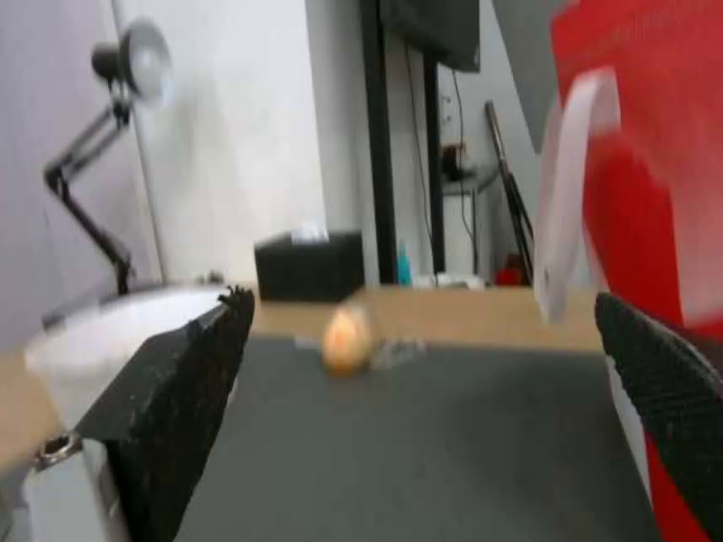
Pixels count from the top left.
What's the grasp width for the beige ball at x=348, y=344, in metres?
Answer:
0.073 metres
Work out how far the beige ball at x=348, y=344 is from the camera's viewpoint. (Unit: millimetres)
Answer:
558 millimetres
